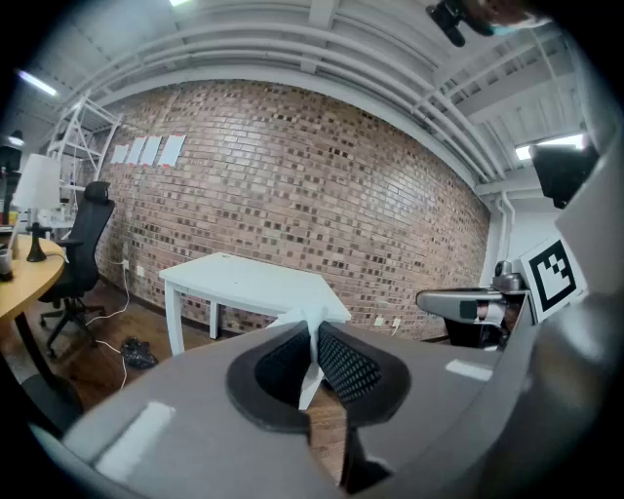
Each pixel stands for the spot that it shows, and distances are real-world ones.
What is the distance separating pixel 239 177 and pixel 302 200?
1.707 feet

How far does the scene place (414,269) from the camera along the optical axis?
1.34 metres

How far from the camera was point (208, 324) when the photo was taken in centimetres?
103.2

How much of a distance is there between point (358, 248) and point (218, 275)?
1.02m

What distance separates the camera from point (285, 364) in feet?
0.24

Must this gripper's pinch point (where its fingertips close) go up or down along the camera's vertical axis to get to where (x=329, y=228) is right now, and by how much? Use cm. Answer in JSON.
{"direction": "up", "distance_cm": 21.5}

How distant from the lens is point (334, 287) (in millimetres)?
1198

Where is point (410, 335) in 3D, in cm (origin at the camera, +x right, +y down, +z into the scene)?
(120.0, 105.7, 143.2)

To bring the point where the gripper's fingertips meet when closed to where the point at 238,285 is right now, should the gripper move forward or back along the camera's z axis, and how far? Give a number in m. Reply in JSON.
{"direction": "forward", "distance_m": 0.465}

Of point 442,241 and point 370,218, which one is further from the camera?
point 442,241

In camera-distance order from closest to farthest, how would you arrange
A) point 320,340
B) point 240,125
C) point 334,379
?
point 334,379, point 320,340, point 240,125

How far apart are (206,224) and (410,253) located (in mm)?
1846

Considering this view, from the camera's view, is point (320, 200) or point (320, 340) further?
point (320, 200)

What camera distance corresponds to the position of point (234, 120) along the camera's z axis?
91.6 centimetres

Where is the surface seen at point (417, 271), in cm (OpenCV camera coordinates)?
(111.4, 23.8, 134.6)

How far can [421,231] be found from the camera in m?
1.31

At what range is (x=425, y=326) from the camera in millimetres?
1469

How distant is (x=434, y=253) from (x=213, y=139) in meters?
2.44

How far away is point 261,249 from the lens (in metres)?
1.07

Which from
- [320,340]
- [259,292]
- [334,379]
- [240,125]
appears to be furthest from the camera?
[240,125]

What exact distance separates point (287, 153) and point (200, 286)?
1.08m

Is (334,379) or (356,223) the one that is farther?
(356,223)

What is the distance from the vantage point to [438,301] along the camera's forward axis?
0.461 ft

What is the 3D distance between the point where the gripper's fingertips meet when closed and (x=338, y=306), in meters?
0.57

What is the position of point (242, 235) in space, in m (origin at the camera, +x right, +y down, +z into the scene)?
(-0.523, -0.102, 1.037)

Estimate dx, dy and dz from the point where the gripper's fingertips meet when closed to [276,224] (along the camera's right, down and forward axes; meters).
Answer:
(-0.275, -0.236, 0.962)

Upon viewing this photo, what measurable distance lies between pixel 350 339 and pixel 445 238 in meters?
2.04
